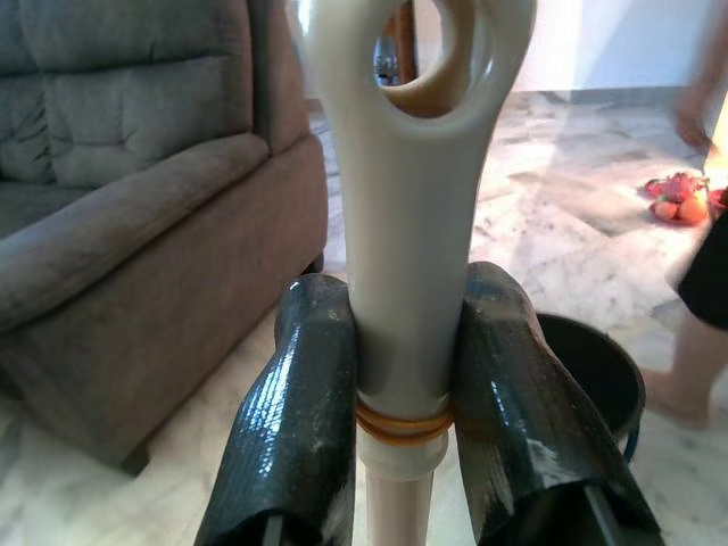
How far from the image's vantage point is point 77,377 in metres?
0.816

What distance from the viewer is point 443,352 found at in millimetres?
83

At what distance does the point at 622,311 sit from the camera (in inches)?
47.52

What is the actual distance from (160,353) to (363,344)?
3.117 feet

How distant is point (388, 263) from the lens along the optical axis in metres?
0.071

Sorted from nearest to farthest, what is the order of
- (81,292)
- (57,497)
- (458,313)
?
(458,313), (81,292), (57,497)

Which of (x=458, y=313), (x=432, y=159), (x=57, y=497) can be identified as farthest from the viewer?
(x=57, y=497)

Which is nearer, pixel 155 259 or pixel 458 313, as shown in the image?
pixel 458 313

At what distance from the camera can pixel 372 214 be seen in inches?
2.67

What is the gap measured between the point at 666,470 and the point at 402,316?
1.026 m

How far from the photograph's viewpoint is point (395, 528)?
4.86 inches

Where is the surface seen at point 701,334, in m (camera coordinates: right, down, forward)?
(0.669, 0.132, 0.918)

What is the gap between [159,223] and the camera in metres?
0.874

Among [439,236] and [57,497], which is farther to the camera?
[57,497]

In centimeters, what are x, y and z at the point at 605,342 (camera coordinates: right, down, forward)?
(40.7, 12.6, 78.2)

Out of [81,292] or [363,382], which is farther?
[81,292]

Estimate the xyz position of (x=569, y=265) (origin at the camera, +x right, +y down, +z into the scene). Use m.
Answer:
(0.618, -0.010, 1.403)

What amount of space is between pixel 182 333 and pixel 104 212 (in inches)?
11.20

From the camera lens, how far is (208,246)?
98.5 cm

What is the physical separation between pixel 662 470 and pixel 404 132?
1.046m

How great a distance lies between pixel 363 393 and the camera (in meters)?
0.091

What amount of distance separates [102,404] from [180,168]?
1.566 ft

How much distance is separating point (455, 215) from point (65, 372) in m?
0.931
